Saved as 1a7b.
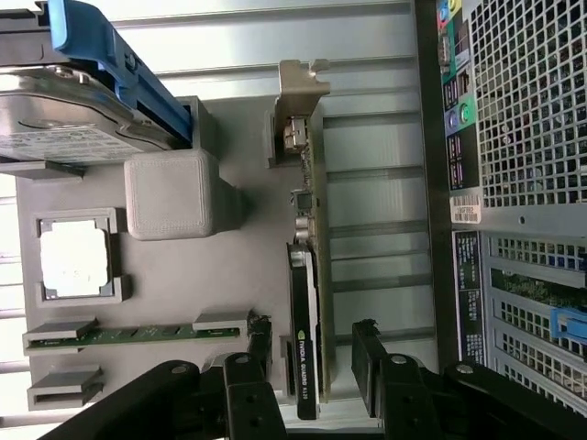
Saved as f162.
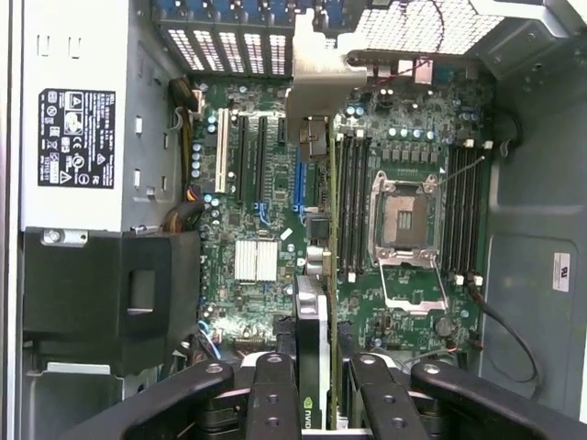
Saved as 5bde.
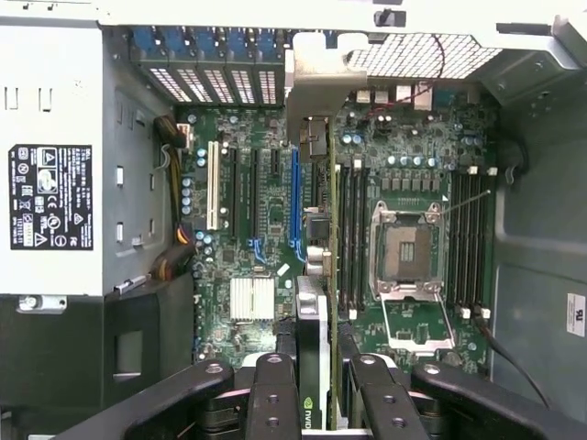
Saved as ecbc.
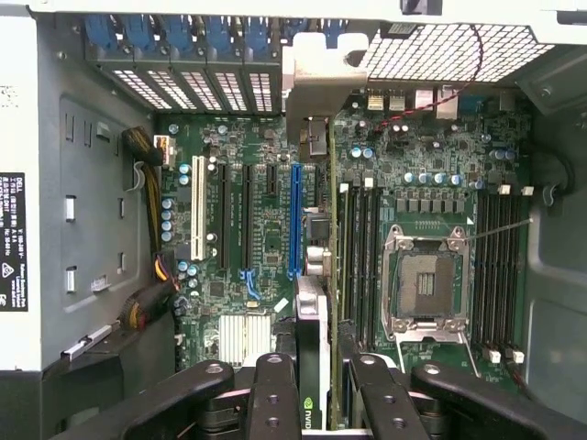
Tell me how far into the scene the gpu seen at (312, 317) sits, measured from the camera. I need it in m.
0.132 m.
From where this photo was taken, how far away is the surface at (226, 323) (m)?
0.310 m.
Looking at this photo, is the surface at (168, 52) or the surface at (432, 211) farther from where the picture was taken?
The surface at (432, 211).
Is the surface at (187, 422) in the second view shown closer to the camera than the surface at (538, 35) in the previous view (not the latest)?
Yes.
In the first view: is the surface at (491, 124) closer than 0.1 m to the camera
No.
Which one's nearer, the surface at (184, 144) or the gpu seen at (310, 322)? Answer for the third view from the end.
The gpu seen at (310, 322).
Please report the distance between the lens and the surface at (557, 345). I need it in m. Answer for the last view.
0.285 m.
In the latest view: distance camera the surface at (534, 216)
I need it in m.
0.316 m.
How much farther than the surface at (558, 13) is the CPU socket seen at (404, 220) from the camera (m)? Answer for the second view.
0.139 m.
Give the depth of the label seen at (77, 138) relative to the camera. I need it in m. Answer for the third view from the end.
0.235 m.
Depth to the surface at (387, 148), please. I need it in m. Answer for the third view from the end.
0.386 m.
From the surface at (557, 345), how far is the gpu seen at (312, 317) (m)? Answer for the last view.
0.263 m.
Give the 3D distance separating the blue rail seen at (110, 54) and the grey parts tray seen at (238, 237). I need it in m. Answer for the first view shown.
0.160 m.
